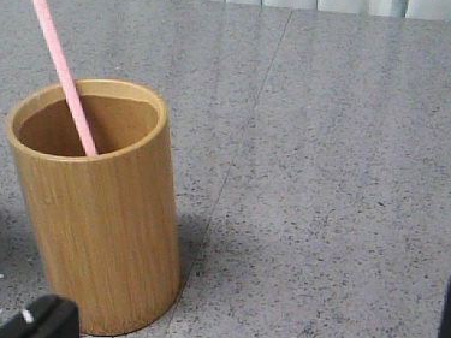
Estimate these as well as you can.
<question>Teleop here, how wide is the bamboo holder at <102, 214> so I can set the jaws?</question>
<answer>Looks like 7.6 cm.</answer>
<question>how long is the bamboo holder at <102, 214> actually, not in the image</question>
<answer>Best guess, 15.0 cm.</answer>
